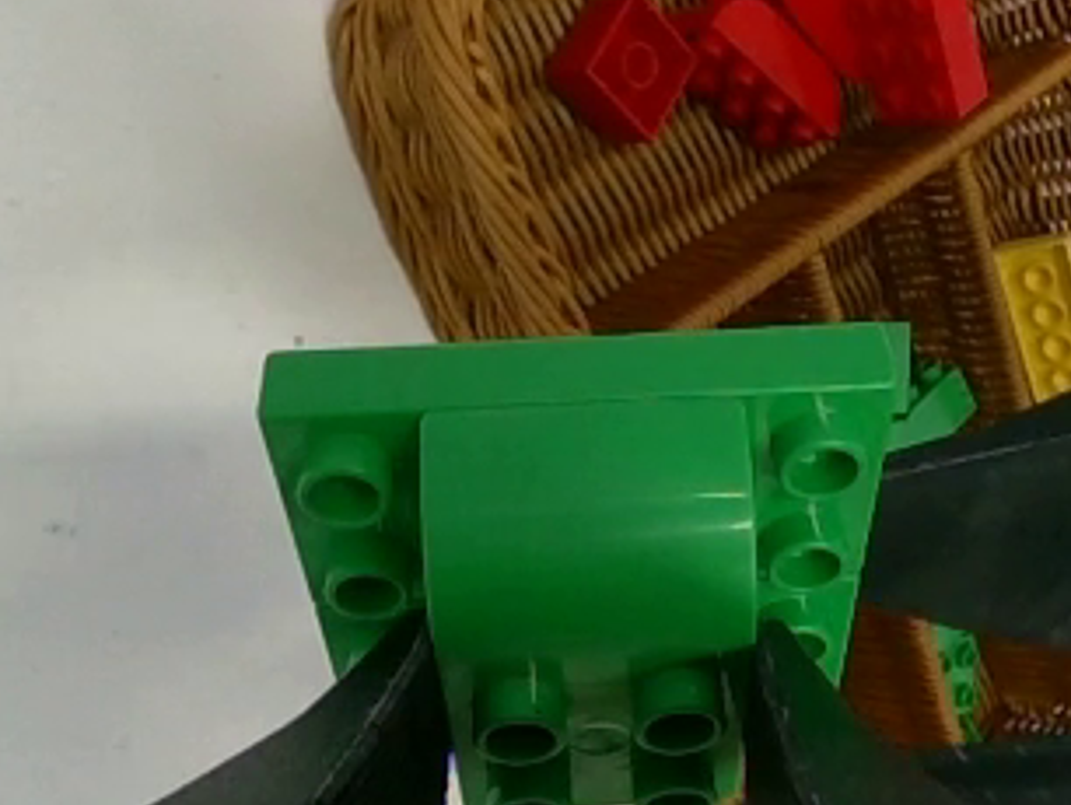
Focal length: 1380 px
Suppose a depth sensor's output is colored so far things are bright and near things are dark. Which of the red lego near [624, 61] or the green lego near [593, 512] shows up darker?
the green lego
First claim: the red lego near [624, 61] is closer to the camera than the green lego near [593, 512]. Second claim: the green lego near [593, 512] is closer to the camera than the red lego near [624, 61]. Which should be rejected, the second claim or the first claim?
the first claim
